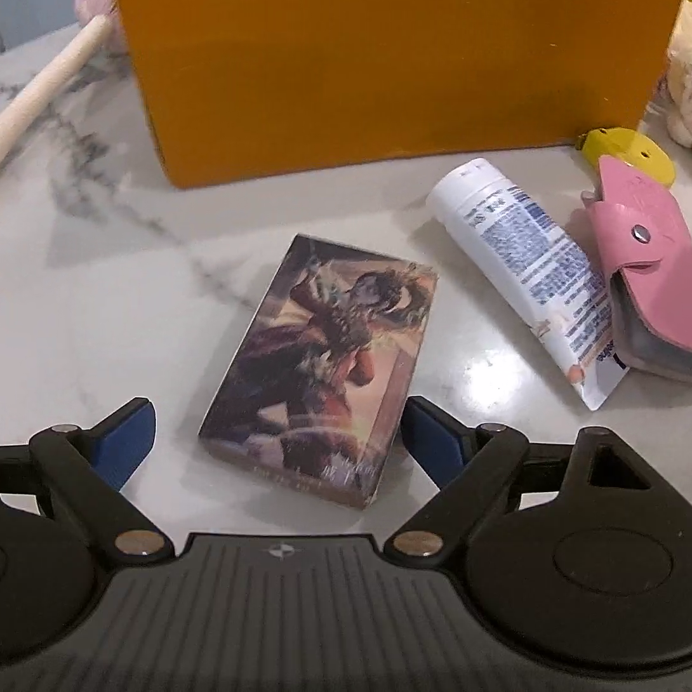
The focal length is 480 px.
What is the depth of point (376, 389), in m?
0.142
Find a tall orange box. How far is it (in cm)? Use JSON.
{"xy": [395, 57], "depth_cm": 18.4}
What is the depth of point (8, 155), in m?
0.281
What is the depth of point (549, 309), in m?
0.159
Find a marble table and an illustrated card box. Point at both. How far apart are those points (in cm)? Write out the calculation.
Marble table: at (40, 311), depth ≈ 20.0 cm
Illustrated card box: at (322, 369), depth ≈ 14.7 cm
Difference in the image plane ≈ 12.5 cm
Depth difference = 20.0 - 14.7 = 5.3 cm
Total distance = √(difference in the image plane² + depth difference²) = √(12.5² + 5.3²) = 13.6 cm
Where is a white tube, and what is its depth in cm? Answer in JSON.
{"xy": [529, 260], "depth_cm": 16.7}
